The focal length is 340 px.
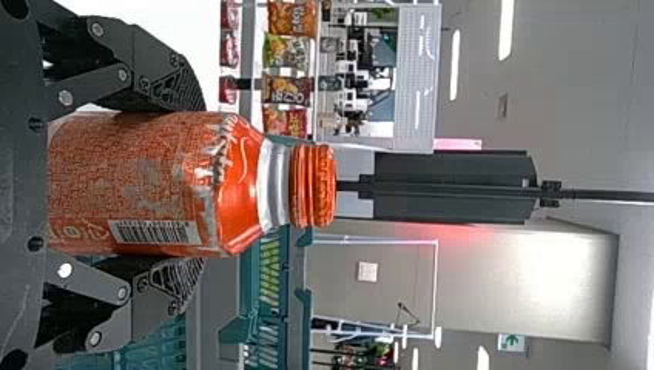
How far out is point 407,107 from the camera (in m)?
1.626

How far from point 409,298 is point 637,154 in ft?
5.612

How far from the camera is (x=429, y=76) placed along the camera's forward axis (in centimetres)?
160.3

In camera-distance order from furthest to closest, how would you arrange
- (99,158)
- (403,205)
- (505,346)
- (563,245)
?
(505,346) > (563,245) > (403,205) > (99,158)

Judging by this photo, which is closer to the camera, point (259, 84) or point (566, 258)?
point (259, 84)

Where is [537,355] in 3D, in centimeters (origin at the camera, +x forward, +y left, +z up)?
(285.3, -181.6, -148.4)

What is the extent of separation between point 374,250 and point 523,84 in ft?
8.920

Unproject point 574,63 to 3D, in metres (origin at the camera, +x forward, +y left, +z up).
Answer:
(2.839, -2.125, 1.030)

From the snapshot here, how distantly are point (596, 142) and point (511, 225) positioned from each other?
1002 mm

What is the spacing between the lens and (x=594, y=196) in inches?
53.77

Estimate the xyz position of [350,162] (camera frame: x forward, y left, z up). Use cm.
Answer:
(216.1, -15.3, 13.6)

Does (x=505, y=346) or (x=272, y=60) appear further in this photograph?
(x=505, y=346)

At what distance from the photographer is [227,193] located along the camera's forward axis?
0.465 feet

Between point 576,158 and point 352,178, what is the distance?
75.19 inches

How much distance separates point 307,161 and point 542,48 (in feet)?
13.431

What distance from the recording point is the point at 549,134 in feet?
9.984

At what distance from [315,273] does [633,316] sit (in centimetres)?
190.5

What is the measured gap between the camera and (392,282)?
7.439 ft

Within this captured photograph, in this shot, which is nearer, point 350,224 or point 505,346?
point 350,224

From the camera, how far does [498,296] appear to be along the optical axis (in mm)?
2177

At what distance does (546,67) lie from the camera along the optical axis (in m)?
3.231

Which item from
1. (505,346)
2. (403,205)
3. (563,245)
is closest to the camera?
(403,205)

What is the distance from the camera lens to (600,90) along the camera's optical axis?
2.504m
